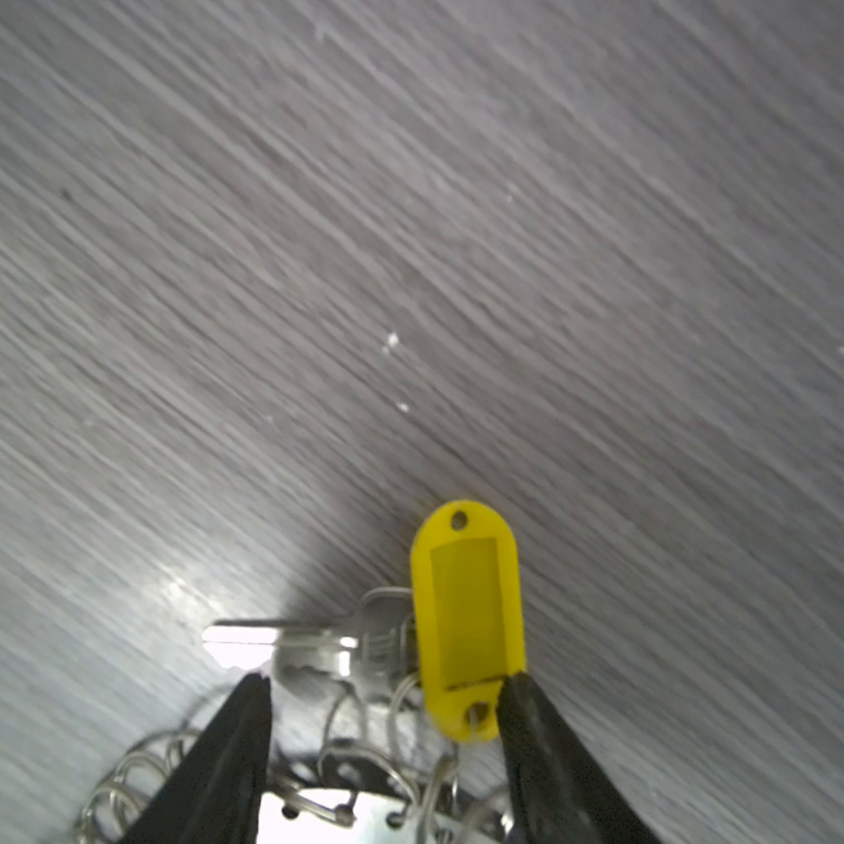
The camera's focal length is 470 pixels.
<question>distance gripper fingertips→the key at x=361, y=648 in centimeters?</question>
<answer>1 centimetre</answer>
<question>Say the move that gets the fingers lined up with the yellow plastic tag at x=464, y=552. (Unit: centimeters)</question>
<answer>Right: 2 centimetres / up: 2 centimetres</answer>
